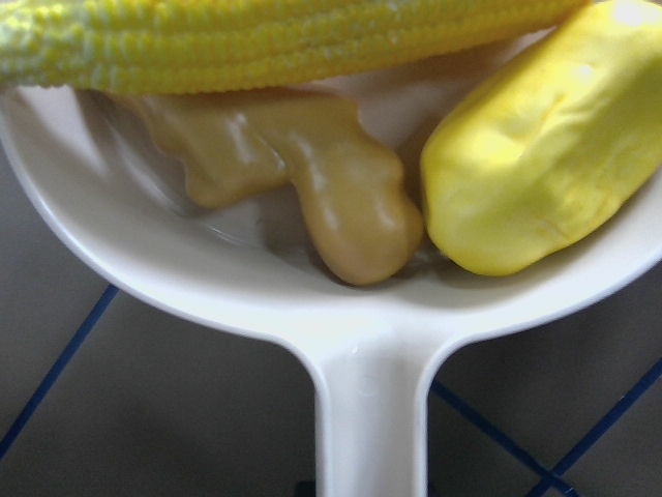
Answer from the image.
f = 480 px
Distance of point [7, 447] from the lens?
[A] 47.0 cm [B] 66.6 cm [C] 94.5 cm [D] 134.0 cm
A
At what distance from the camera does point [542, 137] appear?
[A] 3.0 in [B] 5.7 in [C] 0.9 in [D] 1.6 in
B
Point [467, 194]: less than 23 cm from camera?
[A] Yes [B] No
A
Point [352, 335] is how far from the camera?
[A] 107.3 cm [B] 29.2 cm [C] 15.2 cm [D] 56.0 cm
C
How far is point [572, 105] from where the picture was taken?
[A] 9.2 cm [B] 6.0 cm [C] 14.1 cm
C
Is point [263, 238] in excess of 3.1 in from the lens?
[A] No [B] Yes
B
